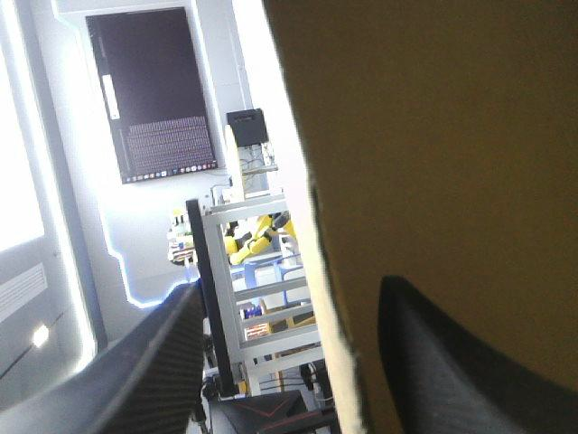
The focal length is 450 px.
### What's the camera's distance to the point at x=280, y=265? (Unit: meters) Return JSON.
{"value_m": 4.698}

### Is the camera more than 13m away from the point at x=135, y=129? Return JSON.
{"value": false}

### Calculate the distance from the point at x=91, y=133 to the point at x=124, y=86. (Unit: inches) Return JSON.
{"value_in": 25.5}

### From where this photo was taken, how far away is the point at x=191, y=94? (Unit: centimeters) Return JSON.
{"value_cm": 524.7}

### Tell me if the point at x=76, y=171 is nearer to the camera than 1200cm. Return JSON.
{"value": true}

